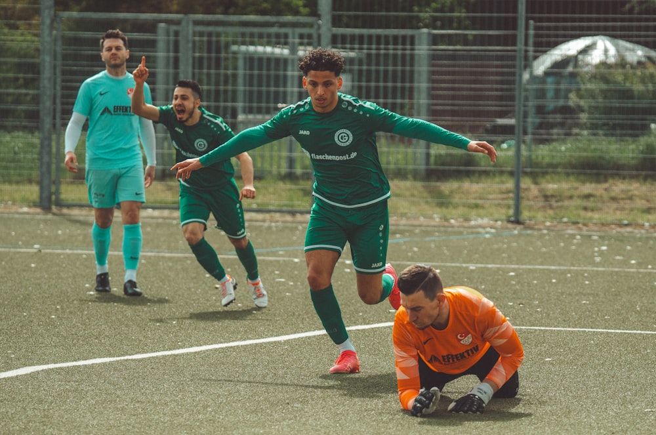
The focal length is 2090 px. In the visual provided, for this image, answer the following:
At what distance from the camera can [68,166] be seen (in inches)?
706

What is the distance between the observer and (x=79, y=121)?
1833cm

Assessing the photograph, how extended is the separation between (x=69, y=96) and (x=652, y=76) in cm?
881

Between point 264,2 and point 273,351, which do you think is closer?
point 273,351

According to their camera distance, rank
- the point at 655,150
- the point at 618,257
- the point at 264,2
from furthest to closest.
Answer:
the point at 264,2, the point at 655,150, the point at 618,257

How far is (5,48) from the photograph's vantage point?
32.0 metres

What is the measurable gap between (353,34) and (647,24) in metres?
4.15

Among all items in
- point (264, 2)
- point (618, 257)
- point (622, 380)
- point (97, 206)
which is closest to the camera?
point (622, 380)

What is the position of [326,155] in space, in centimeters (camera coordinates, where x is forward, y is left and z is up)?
(1266, 1, 37)

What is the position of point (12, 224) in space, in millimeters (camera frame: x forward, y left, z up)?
(27500, 4166, -87)

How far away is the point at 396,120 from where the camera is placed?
12453mm

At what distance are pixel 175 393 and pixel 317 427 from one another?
1.51 meters

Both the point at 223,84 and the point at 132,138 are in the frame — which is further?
the point at 223,84

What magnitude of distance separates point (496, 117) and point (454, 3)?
1816 mm

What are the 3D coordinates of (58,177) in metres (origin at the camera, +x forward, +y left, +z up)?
(30.86, 3.99, 0.59)

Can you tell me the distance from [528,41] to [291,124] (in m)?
17.5

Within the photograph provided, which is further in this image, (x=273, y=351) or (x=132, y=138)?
(x=132, y=138)

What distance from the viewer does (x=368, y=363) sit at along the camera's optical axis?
42.1 ft

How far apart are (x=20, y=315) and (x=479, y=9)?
15.5 meters

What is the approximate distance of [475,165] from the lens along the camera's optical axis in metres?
30.9

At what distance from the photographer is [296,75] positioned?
30.9 meters

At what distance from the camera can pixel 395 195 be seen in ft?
102

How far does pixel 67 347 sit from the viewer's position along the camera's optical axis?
13383mm
